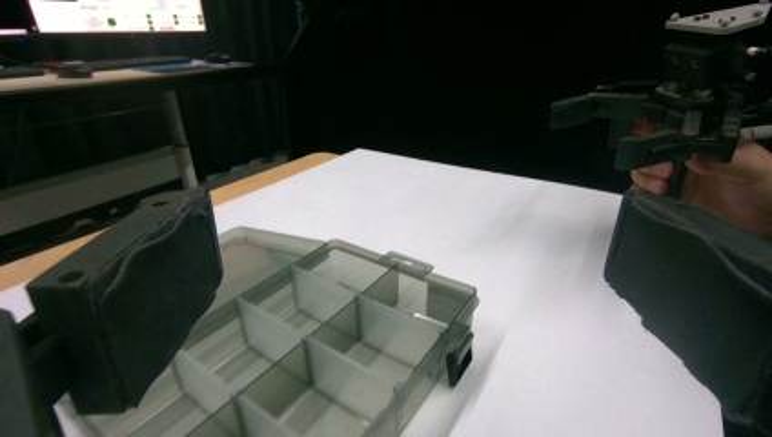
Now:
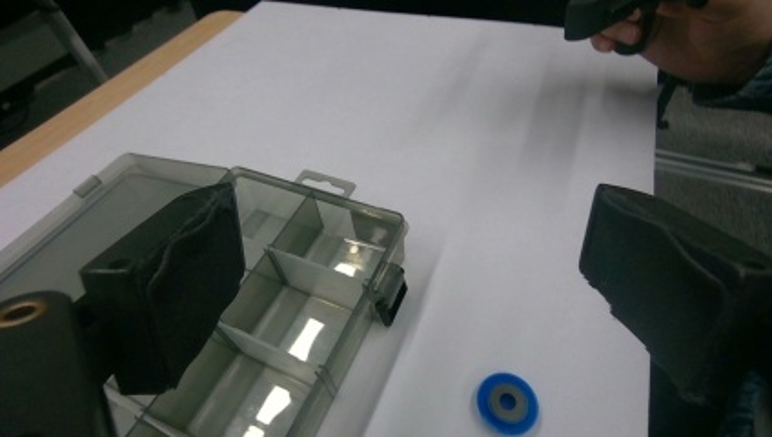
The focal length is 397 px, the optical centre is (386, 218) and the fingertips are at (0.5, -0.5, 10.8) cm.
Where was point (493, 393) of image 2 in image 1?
out of view
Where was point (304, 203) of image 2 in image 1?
[387, 273]
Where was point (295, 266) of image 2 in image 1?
[378, 316]
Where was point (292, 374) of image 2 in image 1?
[359, 411]
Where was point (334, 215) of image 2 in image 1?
[411, 290]
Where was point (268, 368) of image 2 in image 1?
[336, 405]
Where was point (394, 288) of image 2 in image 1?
[463, 348]
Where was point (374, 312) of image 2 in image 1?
[443, 364]
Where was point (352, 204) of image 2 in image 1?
[431, 277]
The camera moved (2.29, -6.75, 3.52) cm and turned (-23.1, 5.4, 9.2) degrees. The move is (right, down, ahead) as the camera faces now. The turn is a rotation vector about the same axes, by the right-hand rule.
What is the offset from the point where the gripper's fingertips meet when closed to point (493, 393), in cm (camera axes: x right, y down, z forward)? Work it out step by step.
Same point in image 1: out of view, so can't triangulate
Depth by eye ≈ 19.8 cm
Right of the camera = (x - centre x) · depth / focal length = (493 - 386) · 19.8 / 397 = 5.3 cm
Down from the camera = (y - centre y) · depth / focal length = (393 - 218) · 19.8 / 397 = 8.7 cm
From the fingertips = (right, down, depth) - fingertips = (5.3, 8.7, 19.8) - (0.5, -0.5, 10.8) = (4.8, 9.2, 9.0) cm
Between the fingers? no
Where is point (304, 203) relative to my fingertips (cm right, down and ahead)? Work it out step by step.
Same point in image 1: (387, 273)
Lens distortion: small
Without the rotation = (387, 273) rotated by (23.1, -5.4, -9.2) degrees = (344, 113)
Shift in y = 113 - 203 = -90 px
Pixels from centre = 113 - 218 = -105 px
Depth = (focal length · move down - pixels from centre · move ahead) / shift = (397 · (-6.75) - (-105) · 3.52) / (-90) = (-2679.75 - (-369.6)) / (-90) = -2310.15 / (-90) = 25.7 cm
Right of the camera = (x - centre x) · depth / focal length = (304 - 386) · 25.7 / 397 = -5.3 cm
Down from the camera = (y - centre y) · depth / focal length = (203 - 218) · 25.7 / 397 = -1.0 cm
From the fingertips = (right, down, depth) - fingertips = (-5.3, -1.0, 25.7) - (0.5, -0.5, 10.8) = (-5.8, -0.5, 14.9) cm
Between the fingers? no
